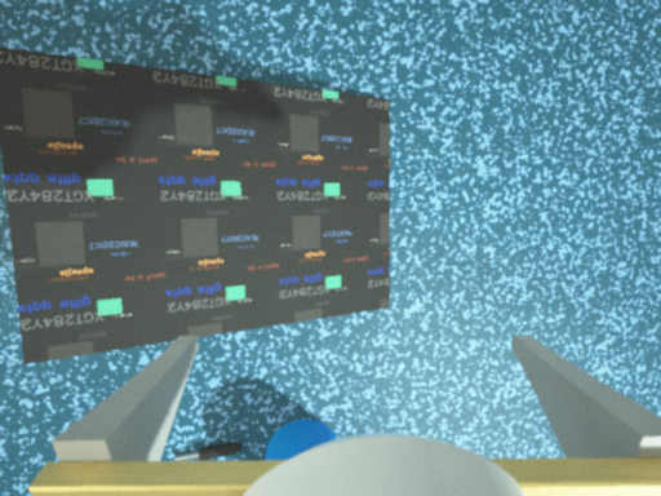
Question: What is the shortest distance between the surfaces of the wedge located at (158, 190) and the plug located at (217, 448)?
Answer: About 9.3 cm

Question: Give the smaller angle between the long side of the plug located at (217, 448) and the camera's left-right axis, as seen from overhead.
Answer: About 6°

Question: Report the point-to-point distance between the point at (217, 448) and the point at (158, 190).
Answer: About 18.5 cm

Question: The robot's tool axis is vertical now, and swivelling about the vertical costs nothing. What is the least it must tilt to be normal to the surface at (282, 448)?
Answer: About 90°

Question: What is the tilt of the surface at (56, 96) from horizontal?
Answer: About 18°

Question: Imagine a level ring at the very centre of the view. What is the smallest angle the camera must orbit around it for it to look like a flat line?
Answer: About 81°

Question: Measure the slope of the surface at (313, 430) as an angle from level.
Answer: About 90°

